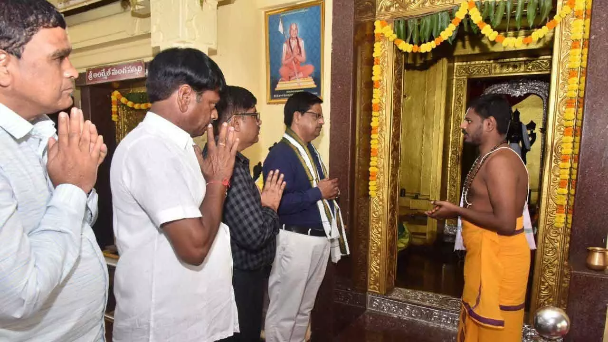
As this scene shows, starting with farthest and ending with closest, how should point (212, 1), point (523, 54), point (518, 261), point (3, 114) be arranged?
point (523, 54) > point (212, 1) > point (518, 261) > point (3, 114)

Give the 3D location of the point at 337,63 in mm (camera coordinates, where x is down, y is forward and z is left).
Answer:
(-992, 3453, -313)

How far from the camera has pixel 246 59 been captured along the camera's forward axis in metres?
3.76

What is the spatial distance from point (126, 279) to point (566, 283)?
3233mm

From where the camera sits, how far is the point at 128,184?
4.18 feet

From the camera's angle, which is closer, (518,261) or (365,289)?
(518,261)

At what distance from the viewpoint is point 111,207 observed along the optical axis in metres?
5.12

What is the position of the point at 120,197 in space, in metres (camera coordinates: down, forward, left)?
(0.09, 1.32, 0.65)

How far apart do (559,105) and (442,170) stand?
3.19 meters

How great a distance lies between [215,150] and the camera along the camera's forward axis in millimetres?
1471

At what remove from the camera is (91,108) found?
475 cm

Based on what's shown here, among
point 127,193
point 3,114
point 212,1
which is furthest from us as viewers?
point 212,1

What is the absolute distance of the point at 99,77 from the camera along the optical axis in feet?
14.0

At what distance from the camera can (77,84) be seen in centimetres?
467

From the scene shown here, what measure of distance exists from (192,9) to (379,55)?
1724 millimetres

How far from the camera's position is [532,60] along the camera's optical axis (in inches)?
215

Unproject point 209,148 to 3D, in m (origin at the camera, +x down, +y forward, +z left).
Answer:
(-0.09, 1.50, 0.38)

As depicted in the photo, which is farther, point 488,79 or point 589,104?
point 488,79

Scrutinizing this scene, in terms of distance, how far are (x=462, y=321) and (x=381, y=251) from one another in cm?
117

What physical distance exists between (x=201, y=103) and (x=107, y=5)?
158 inches

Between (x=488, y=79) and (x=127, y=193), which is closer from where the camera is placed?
(x=127, y=193)

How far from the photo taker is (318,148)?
3.67 metres

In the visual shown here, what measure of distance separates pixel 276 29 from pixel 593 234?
3.23 m
